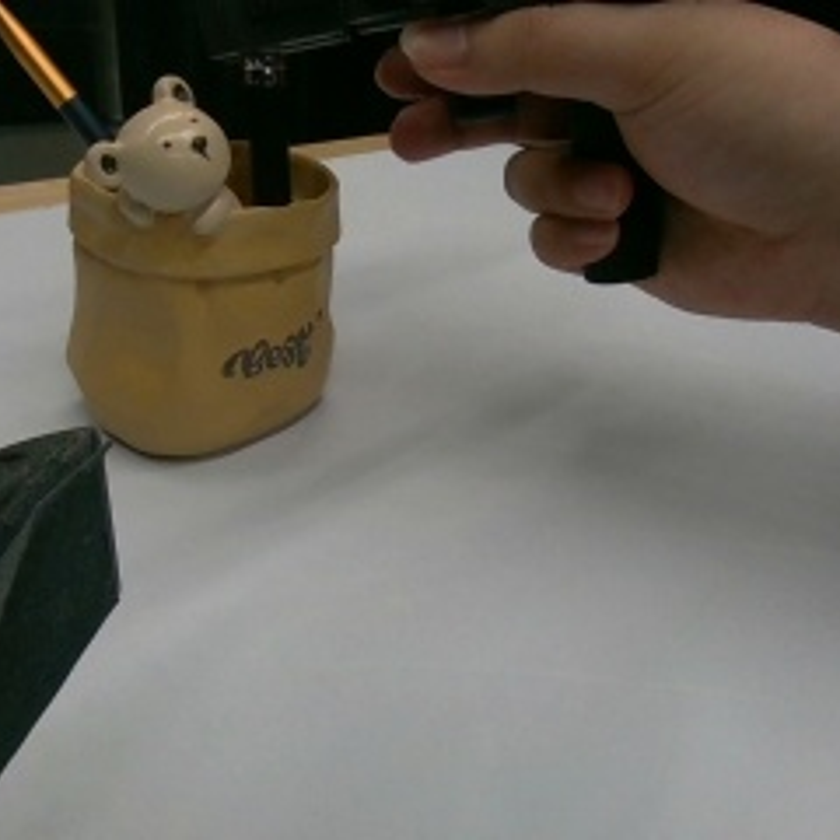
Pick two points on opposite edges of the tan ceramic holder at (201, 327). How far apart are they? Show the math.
Actual span ≈ 7.2 cm
Opposite edges: (79, 296), (328, 302)
Apparent span = √((328 − 79)² + (302 − 296)²) = 249 px
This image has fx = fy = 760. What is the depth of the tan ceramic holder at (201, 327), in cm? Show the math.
Distance from the camera = focal length × actual span ÷ apparent span = 760 × 7.2 ÷ 249 = 22.0 cm
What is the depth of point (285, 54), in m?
0.210
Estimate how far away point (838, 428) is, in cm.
30.7
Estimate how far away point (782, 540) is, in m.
0.241
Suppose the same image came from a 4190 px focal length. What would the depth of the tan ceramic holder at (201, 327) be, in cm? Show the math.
Distance from the camera = focal length × actual span ÷ apparent span = 4190 × 7.2 ÷ 249 = 121.2 cm
